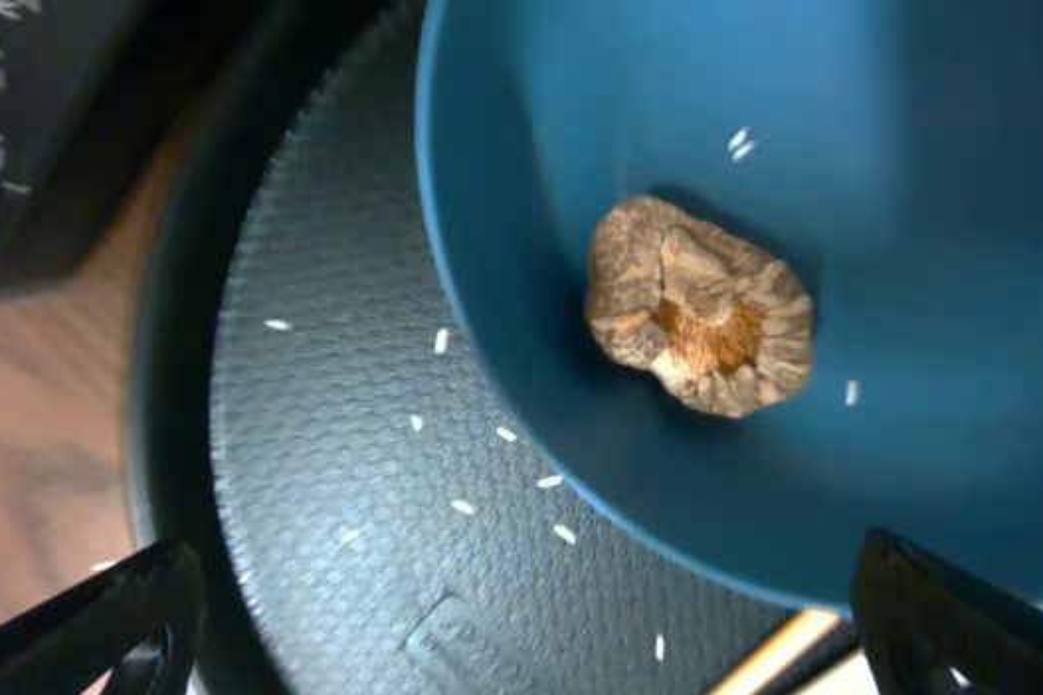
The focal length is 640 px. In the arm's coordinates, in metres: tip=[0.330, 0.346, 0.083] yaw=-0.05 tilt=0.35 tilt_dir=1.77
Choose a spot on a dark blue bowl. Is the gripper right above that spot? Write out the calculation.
Dark blue bowl: pixel (948, 181)
Going straight down, the gripper lands at: (556, 447)
Error right in the image ≈ 0.101 m
Error up in the image ≈ 0.074 m
Image right, in the arm's axes = (cos(yaw), sin(yaw)) = (cos(-0.05), sin(-0.05)) = (0.999, -0.050)
Image up, in the arm's axes = (-sin(yaw), cos(yaw)) = (0.050, 0.999)
Move = error right · image right + error up · image up = 0.101 · (0.999, -0.050) + 0.074 · (0.050, 0.999) = (0.105, 0.069) m
Target = tip + move = (0.330, 0.346) + (0.105, 0.069) = (0.435, 0.415) m
Length of the move = √(0.105² + 0.069²) = 0.126 m
Lined up (within 0.02 m)? 0.126 ≥ 0.02, so no
